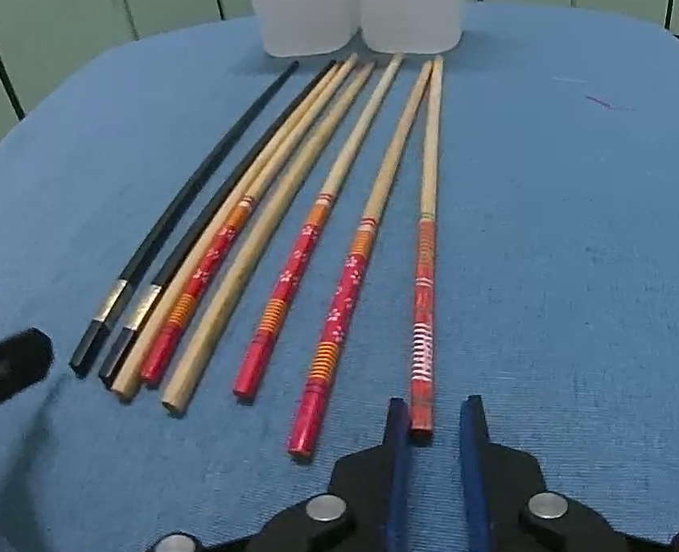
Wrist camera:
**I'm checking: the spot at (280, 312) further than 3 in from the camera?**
yes

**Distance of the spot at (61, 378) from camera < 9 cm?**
no

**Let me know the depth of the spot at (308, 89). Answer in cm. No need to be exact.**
around 27 cm

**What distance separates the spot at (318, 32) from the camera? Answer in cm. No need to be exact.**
around 30 cm

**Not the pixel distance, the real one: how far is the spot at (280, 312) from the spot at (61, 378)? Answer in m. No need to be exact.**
around 0.09 m

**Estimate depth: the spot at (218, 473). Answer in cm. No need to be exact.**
around 13 cm

